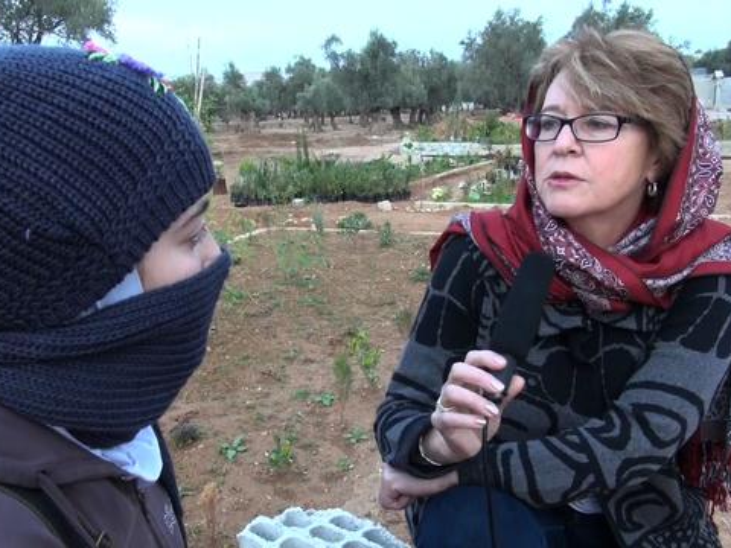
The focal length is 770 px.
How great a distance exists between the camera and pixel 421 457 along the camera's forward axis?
171 centimetres

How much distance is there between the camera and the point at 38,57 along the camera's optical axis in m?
0.97

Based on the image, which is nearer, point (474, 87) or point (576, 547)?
point (576, 547)

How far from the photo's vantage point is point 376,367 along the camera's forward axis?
4.37 meters

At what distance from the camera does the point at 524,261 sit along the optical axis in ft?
5.34

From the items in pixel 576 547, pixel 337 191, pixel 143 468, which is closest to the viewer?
pixel 143 468

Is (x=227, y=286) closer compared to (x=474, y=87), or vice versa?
(x=227, y=286)

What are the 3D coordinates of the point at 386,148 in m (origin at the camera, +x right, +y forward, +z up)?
(0.80, 30.28, 4.95)

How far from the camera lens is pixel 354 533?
93.8 inches

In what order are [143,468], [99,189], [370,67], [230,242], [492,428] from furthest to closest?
1. [370,67]
2. [230,242]
3. [492,428]
4. [143,468]
5. [99,189]

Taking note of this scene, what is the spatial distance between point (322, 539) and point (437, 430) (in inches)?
37.6

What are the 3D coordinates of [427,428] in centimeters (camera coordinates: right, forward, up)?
(13, 170, -34)

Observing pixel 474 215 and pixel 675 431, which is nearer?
pixel 675 431

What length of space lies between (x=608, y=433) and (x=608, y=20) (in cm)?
3166

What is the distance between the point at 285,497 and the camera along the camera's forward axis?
3109 millimetres

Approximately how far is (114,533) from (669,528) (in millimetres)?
1286

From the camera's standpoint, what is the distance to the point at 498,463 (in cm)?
166

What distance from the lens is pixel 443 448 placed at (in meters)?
1.64

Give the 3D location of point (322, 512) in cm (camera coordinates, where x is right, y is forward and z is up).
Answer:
(-15, 259, -81)

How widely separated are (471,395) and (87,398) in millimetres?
716

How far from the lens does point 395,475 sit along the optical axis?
178 cm

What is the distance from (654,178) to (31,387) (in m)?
1.48

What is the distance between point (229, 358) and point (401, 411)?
280 centimetres
